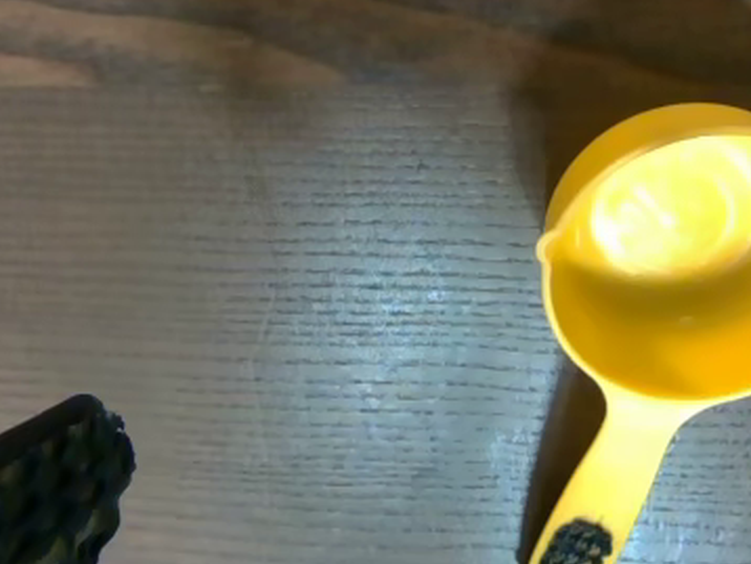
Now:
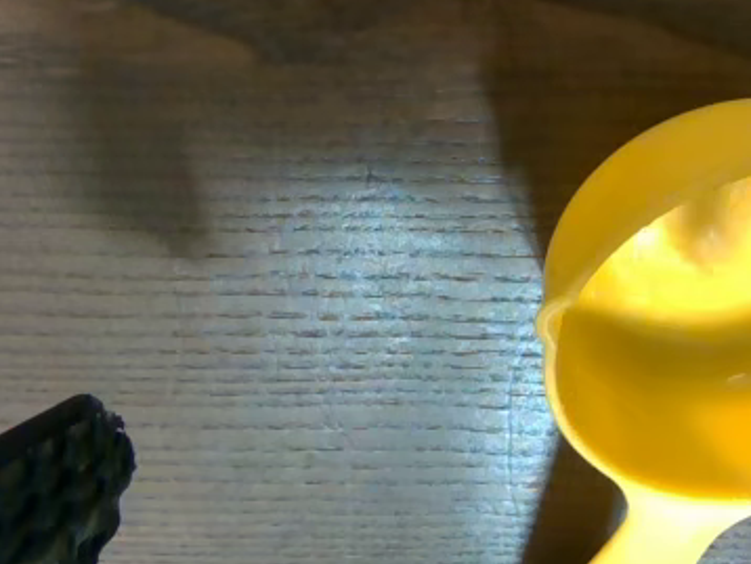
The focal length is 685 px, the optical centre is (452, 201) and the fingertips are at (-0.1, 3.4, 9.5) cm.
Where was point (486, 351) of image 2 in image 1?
[502, 302]
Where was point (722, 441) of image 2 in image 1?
[678, 363]
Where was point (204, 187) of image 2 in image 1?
[301, 172]
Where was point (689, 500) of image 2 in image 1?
[652, 399]
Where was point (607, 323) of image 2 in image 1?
[592, 274]
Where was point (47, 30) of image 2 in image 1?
[202, 59]
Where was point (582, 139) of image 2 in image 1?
[573, 138]
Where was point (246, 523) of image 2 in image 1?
[313, 446]
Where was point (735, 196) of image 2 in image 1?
[679, 174]
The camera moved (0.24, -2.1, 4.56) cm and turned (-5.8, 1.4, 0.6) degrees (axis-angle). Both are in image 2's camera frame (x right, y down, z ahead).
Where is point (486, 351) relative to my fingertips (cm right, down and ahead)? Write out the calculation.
In image 1: (502, 302)
Lens distortion: small
Without the rotation = (502, 302) rotated by (5.8, -1.4, -0.6) degrees = (485, 231)
Disparity in y = 231 - 351 = -120 px
Pixels from centre = 231 - 201 = 30 px
Depth = (focal length * move down - pixels from centre * move ahead) / disparity = (685 * (-2.1) - 30 * 4.56) / (-120) = (-1438.5 - 136.8) / (-120) = -1575.3 / (-120) = 13.1 cm
Right of the camera = (x - centre x) * depth / focal length = (486 - 452) * 13.1 / 685 = 0.7 cm
Down from the camera = (y - centre y) * depth / focal length = (351 - 201) * 13.1 / 685 = 2.9 cm
From the fingertips = (right, down, depth) - fingertips = (0.7, 2.9, 13.1) - (-0.1, 3.4, 9.5) = (0.8, -0.5, 3.6) cm
Is that point where the fingertips would close? no
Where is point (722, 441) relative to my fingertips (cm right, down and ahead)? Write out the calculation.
In image 1: (678, 363)
Lens distortion: small
Without the rotation = (678, 363) rotated by (5.8, -1.4, -0.6) degrees = (657, 288)
Disparity in y = 288 - 441 = -153 px
Pixels from centre = 288 - 201 = 87 px
Depth = (focal length * move down - pixels from centre * move ahead) / disparity = (685 * (-2.1) - 87 * 4.56) / (-153) = (-1438.5 - 396.72) / (-153) = -1835.22 / (-153) = 12.0 cm
Right of the camera = (x - centre x) * depth / focal length = (722 - 452) * 12.0 / 685 = 4.7 cm
Down from the camera = (y - centre y) * depth / focal length = (441 - 201) * 12.0 / 685 = 4.2 cm
From the fingertips = (right, down, depth) - fingertips = (4.7, 4.2, 12.0) - (-0.1, 3.4, 9.5) = (4.8, 0.8, 2.5) cm
Is that point where the fingertips would close? no
